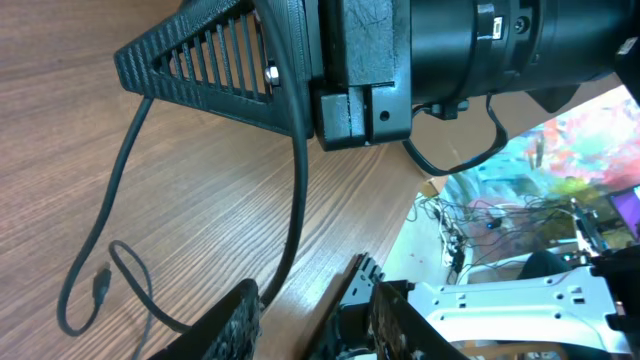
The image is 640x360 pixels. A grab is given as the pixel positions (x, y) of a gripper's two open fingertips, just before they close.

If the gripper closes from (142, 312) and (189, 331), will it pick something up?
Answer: Yes

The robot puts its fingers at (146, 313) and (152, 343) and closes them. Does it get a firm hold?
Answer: No

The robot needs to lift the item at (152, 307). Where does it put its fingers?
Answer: [[161, 308], [167, 337]]

